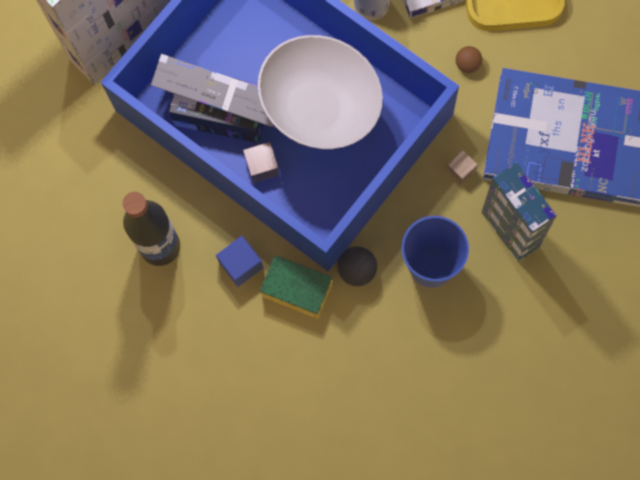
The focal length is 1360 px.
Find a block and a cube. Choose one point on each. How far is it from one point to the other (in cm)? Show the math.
Block: pixel (239, 261), depth ≈ 191.2 cm
Cube: pixel (461, 167), depth ≈ 195.2 cm
Offset across the image ≈ 34.3 cm
Depth offset = 195.2 − 191.2 = 4.0 cm
Distance = √(offset across the image² + depth offset²) = √(34.3² + 4.0²) = 34.5 cm
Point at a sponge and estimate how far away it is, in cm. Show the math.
Location: (296, 286)
Opposite edges: (267, 274), (326, 298)
Span in pixels = √((326 − 267)² + (298 − 274)²) = 64 px
Actual span ≈ 9.0 cm
Distance from the camera = focal length × actual span / span in pixels = 1360 × 9.0 / 64 = 191.2 cm
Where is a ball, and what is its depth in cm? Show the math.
Location: (468, 59)
Opposite edges: (455, 59), (482, 59)
Span in pixels = 482 − 455 = 27 px
Actual span ≈ 3.9 cm
Distance from the camera = focal length × actual span / span in pixels = 1360 × 3.9 / 27 = 196.4 cm
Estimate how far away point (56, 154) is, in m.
2.008
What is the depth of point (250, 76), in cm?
202.5
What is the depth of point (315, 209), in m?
1.973
